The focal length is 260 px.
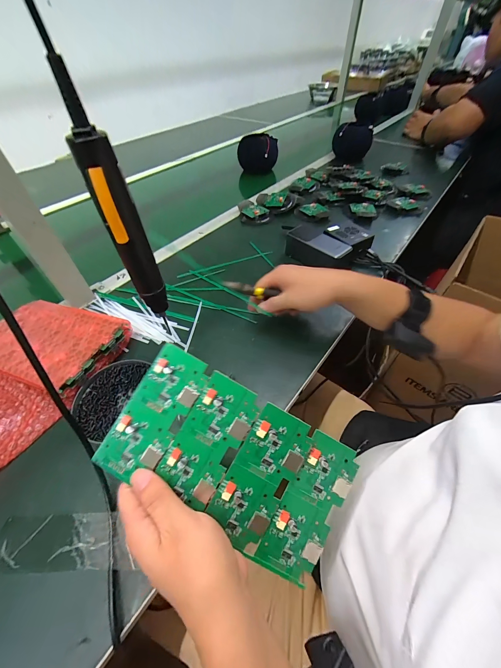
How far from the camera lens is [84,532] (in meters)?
0.260

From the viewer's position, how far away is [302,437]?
0.752 feet

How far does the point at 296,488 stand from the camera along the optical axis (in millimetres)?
232

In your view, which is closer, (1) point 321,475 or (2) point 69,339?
(1) point 321,475

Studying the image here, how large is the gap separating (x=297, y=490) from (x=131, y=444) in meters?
0.154

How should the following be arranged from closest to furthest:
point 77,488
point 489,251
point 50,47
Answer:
point 50,47 → point 77,488 → point 489,251

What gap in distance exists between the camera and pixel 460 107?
0.860 m

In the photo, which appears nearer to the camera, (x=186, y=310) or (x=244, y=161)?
(x=186, y=310)

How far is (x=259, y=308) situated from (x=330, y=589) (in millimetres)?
354

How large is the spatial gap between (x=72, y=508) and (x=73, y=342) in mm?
205

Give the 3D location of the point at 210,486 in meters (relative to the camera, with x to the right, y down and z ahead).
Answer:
(-0.034, 0.131, 0.223)

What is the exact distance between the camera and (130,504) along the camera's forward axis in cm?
21.2

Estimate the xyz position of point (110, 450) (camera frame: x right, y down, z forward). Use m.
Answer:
(-0.124, 0.103, 0.229)

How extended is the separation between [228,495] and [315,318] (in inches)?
11.63

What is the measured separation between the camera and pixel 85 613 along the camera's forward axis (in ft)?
0.738

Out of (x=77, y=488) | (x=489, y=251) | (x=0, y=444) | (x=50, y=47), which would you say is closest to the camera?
(x=50, y=47)

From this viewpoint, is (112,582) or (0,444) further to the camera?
(0,444)

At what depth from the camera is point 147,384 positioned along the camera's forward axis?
9.46 inches

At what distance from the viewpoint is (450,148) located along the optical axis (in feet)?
3.105

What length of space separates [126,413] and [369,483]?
0.286 metres

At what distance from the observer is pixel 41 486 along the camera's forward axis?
0.286 metres

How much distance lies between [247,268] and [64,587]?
1.644 feet

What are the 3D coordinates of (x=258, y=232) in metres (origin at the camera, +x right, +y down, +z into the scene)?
(0.020, -0.248, 0.632)
